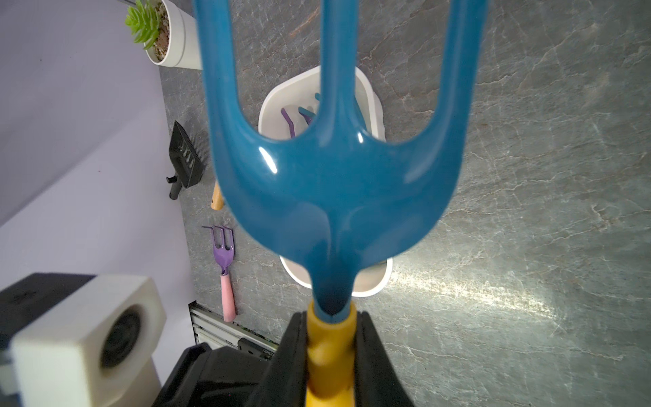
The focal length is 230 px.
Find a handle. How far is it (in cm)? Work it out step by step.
Location: (227, 290)
Edges: (224, 275), (230, 321)
Size in the image = √((230 − 224)² + (321 − 275)²) = 46 px
Real size ≈ 9.9 cm
Depth = focal length × real size ÷ size in the image = 230 × 9.9 ÷ 46 = 49.5 cm
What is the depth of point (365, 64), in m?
0.283
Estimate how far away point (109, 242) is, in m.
0.485
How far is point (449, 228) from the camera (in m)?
0.262
